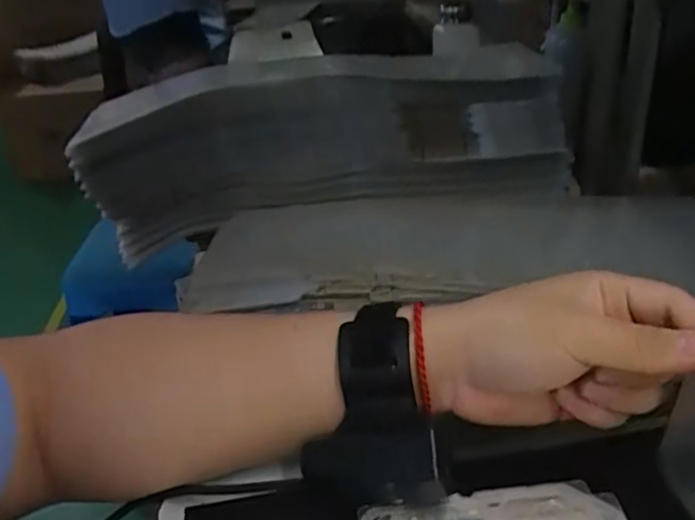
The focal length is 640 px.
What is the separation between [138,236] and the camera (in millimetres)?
596

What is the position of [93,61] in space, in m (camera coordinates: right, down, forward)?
(-0.756, -0.591, 1.916)

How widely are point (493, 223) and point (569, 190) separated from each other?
0.273 feet

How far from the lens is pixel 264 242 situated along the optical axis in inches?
23.17

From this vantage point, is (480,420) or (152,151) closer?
(480,420)

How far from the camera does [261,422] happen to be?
13.17 inches

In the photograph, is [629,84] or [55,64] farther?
[55,64]

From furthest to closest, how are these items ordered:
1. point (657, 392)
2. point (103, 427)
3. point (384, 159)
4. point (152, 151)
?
point (384, 159)
point (152, 151)
point (103, 427)
point (657, 392)

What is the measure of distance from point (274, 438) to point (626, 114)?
431 millimetres

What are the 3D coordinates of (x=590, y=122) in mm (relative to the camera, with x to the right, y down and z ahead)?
(228, -130, 607)

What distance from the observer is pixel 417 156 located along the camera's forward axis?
23.24 inches

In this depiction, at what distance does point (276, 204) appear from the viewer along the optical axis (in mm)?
598

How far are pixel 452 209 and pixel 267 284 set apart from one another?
21.5 cm

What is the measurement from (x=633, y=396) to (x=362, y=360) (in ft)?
0.427

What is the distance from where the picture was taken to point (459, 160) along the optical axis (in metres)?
0.595

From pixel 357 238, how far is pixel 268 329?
0.263 meters

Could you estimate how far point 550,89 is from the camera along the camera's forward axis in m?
0.592

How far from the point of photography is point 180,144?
1.742 ft

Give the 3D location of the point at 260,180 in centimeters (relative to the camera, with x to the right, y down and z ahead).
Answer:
(-7.9, -7.3, 58.4)

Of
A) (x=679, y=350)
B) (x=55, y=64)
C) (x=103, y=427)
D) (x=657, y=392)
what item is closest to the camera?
(x=679, y=350)

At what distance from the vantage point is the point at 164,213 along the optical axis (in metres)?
0.573

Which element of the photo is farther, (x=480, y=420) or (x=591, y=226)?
(x=591, y=226)

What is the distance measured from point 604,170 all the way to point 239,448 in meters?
0.439
